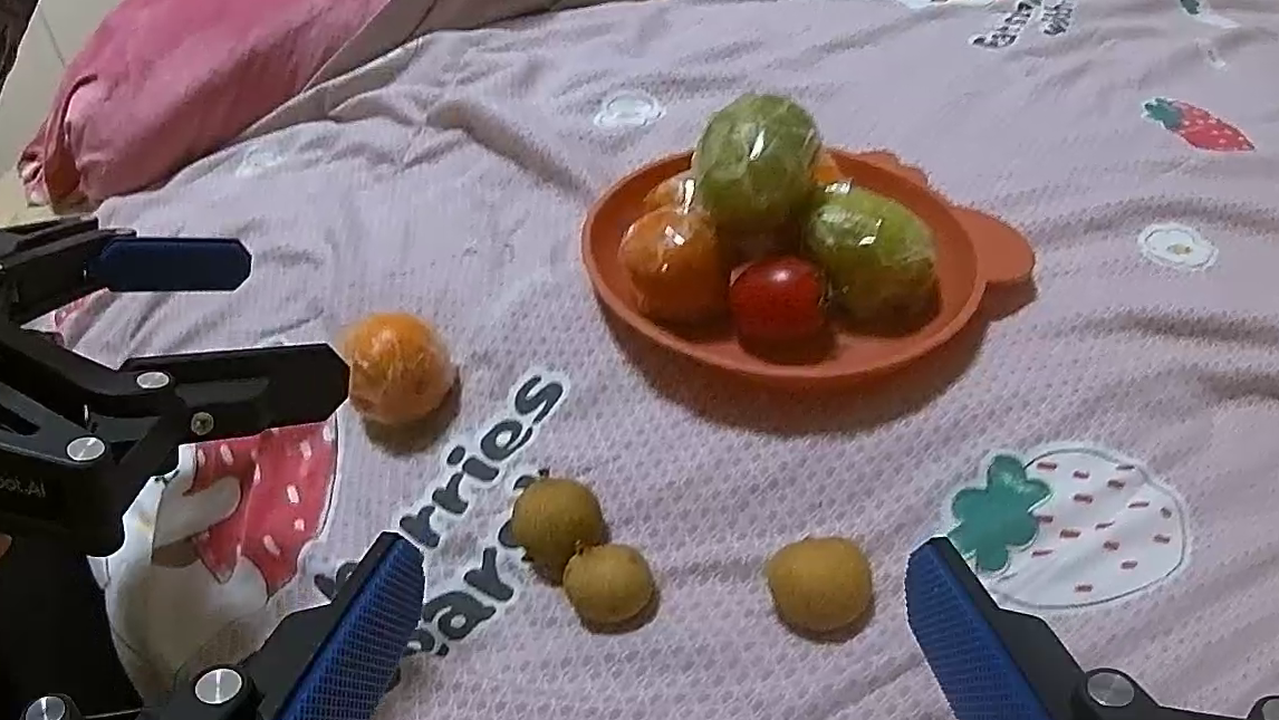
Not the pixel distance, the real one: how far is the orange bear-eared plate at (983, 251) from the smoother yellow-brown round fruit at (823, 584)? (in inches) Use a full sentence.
In the real scene, the orange bear-eared plate at (983, 251) and the smoother yellow-brown round fruit at (823, 584) are separated by 5.3in, point to point.
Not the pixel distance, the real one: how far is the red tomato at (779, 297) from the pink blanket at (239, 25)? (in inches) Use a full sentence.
In the real scene, the red tomato at (779, 297) and the pink blanket at (239, 25) are separated by 18.3in, point to point.
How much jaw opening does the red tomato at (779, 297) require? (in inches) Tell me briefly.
The red tomato at (779, 297) is approximately 1.3in in width.
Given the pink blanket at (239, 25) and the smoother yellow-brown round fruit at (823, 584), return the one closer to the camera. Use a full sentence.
For the pink blanket at (239, 25) versus the smoother yellow-brown round fruit at (823, 584), closer to the camera is the smoother yellow-brown round fruit.
